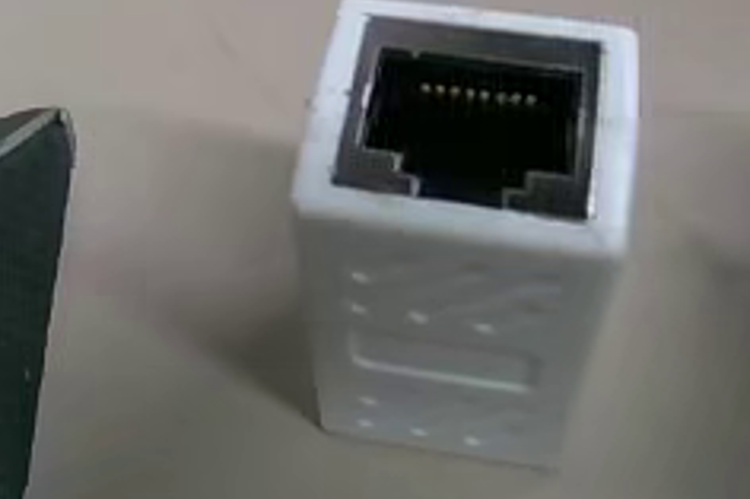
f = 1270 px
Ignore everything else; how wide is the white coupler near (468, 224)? around 20 mm
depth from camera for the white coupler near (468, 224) around 78 mm
